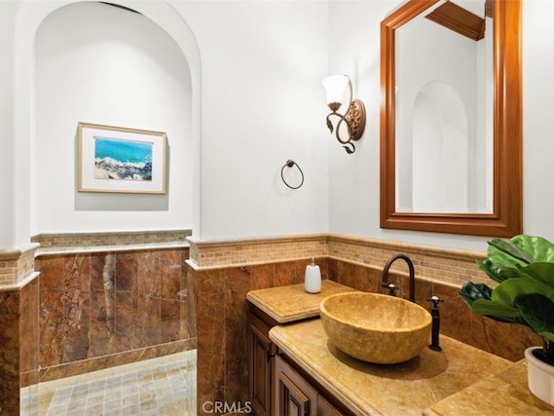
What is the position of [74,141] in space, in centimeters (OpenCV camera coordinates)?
(-175, -57, 225)

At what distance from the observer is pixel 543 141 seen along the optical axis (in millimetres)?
989

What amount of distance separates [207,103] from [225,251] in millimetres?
855

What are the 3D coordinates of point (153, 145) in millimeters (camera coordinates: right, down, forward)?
(-1194, -600, 2536)

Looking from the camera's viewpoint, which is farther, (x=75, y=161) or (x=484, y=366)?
(x=75, y=161)

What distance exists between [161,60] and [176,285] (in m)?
2.19

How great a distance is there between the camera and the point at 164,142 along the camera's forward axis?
8.47 ft

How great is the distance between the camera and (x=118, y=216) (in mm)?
2427

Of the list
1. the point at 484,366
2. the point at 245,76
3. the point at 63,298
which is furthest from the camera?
the point at 63,298

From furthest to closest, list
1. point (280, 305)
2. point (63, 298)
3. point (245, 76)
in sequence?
point (63, 298), point (245, 76), point (280, 305)

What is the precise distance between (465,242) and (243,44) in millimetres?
1584

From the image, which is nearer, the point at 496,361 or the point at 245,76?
the point at 496,361

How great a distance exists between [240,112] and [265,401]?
1624 millimetres

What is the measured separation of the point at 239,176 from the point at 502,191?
1.22 metres

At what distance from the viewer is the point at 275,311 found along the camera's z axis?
1.32 meters

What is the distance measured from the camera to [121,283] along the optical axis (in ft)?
7.41

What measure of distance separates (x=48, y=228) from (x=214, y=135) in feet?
5.80

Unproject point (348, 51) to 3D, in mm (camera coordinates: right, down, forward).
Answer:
(453, -1009, 1756)

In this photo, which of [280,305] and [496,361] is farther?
[280,305]

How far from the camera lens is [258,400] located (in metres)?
1.50

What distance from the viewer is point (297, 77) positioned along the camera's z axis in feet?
5.91

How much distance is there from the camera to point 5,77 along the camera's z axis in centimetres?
112

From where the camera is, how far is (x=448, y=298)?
4.00 ft
